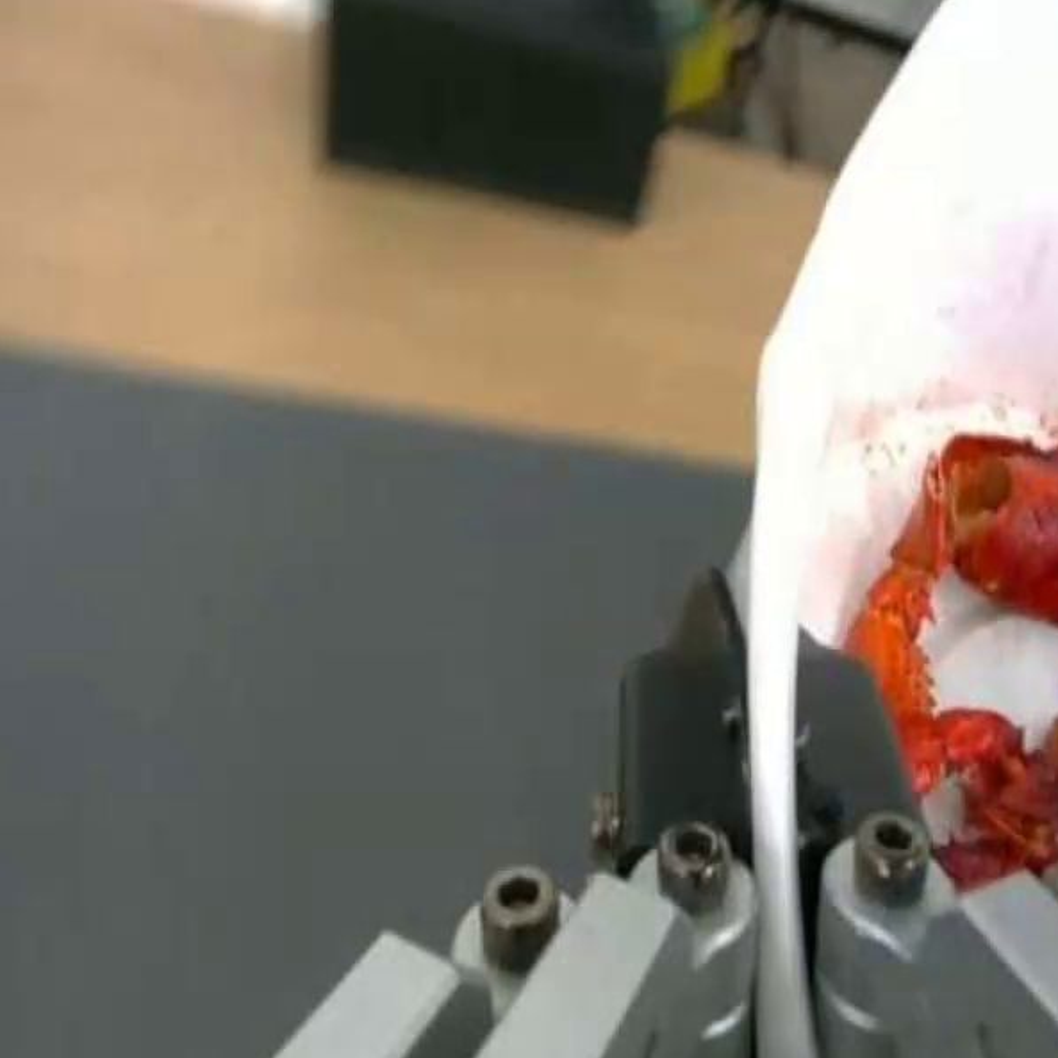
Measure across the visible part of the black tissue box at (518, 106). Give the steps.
Physical size ≈ 19.7 cm
Opposite edges: (325, 106), (664, 106)
Size in pixels = 664 - 325 = 339 px
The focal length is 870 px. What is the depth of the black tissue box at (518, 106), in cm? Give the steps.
Depth = focal length · physical size / size in pixels = 870 · 19.7 / 339 = 50.6 cm
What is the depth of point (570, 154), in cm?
53.1
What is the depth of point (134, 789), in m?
0.316
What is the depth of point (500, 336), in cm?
49.4
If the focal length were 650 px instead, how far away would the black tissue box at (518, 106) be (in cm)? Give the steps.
Depth = focal length · physical size / size in pixels = 650 · 19.7 / 339 = 37.8 cm
